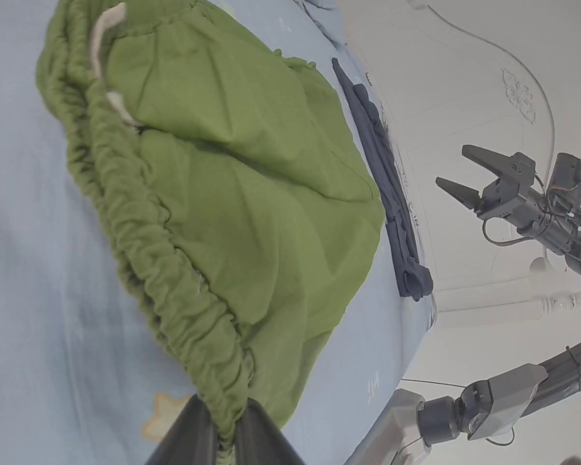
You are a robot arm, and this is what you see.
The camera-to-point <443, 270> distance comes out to 86.1 cm.
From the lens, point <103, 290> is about 9.0 cm away.
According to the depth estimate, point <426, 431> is 34.9 cm from the camera.
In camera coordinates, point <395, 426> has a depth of 34.8 cm.
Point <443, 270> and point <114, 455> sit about 101.3 cm from each other.
